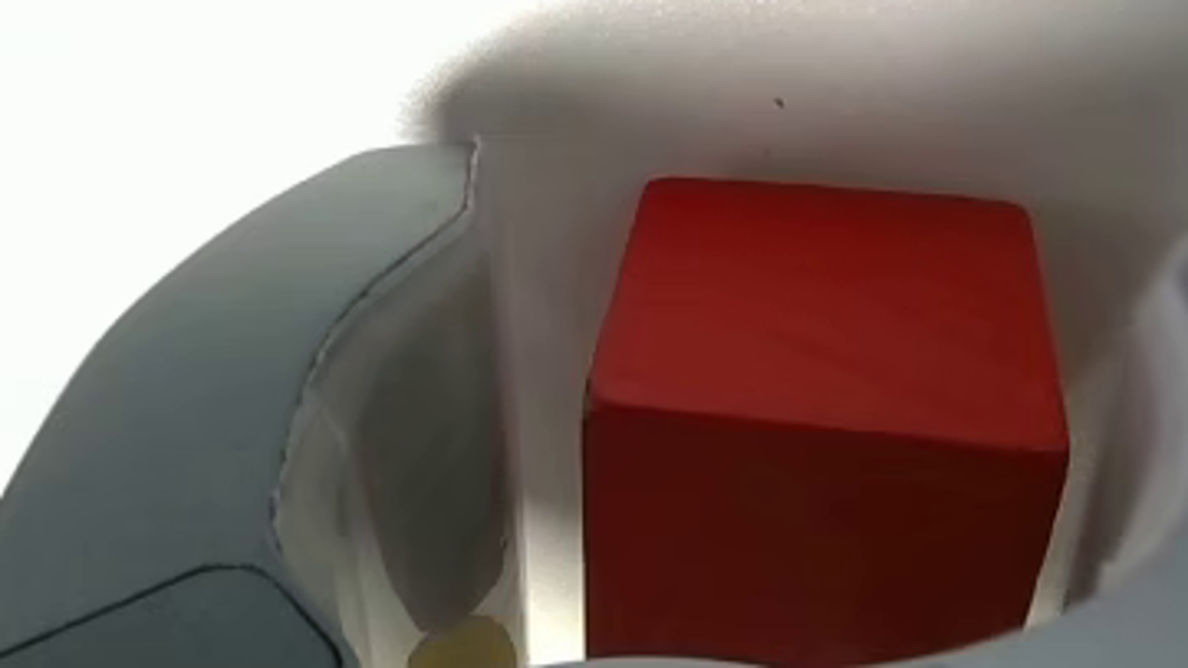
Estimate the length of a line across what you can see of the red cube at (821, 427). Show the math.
Physical span ≈ 3.8 cm
Opposite edges: (588, 414), (1064, 442)
Apparent span = √((1064 - 588)² + (442 - 414)²) = 477 px
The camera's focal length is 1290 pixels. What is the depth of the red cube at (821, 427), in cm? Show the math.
Distance = focal length × physical span / apparent span = 1290 × 3.8 / 477 = 10.3 cm
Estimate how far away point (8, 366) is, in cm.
18.6
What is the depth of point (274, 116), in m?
0.151
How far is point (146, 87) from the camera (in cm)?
15.3
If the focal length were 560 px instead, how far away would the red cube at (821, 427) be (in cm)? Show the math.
Distance = focal length × physical span / apparent span = 560 × 3.8 / 477 = 4.5 cm
